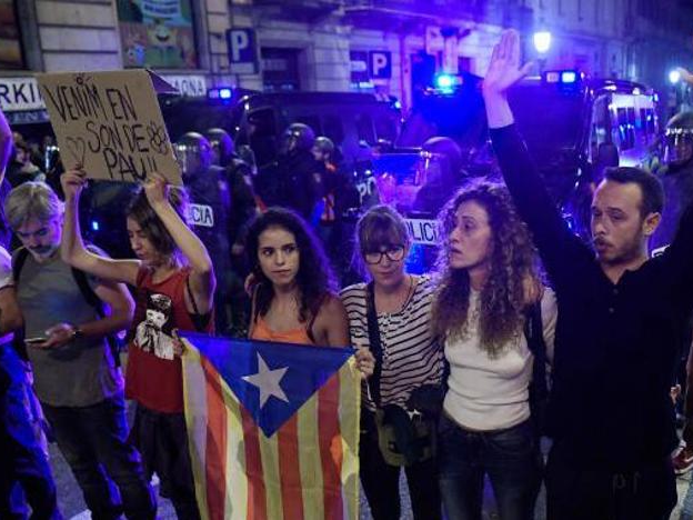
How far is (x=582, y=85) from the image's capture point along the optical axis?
25.6 feet

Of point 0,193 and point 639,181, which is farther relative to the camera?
point 0,193

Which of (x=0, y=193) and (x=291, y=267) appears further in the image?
(x=0, y=193)

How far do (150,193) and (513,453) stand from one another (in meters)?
1.84

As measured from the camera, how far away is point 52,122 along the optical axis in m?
3.47

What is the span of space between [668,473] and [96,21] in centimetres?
1538

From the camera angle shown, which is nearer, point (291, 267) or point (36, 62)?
point (291, 267)

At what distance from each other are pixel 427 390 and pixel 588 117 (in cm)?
585

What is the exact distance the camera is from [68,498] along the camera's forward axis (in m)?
4.41

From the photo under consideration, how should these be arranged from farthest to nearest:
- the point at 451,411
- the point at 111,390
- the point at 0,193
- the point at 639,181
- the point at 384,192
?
the point at 384,192, the point at 0,193, the point at 111,390, the point at 451,411, the point at 639,181

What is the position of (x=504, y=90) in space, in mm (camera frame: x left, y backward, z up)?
(-581, -2515, 622)

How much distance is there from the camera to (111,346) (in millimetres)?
3679

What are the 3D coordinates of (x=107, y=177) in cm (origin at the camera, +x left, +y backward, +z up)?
(108, -328, 38)

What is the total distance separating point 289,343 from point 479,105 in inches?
260

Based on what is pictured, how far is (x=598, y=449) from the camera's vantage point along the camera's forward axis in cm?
230

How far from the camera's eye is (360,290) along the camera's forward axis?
9.64 ft

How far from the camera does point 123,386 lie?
3.53 m

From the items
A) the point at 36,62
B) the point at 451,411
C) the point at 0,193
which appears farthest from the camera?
the point at 36,62

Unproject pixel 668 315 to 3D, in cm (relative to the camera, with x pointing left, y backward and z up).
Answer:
(-105, -219, -18)

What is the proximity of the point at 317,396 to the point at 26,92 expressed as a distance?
1262 centimetres

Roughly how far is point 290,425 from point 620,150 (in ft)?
22.5

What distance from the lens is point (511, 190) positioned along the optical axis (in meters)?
2.54

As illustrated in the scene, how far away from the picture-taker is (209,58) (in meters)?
17.6
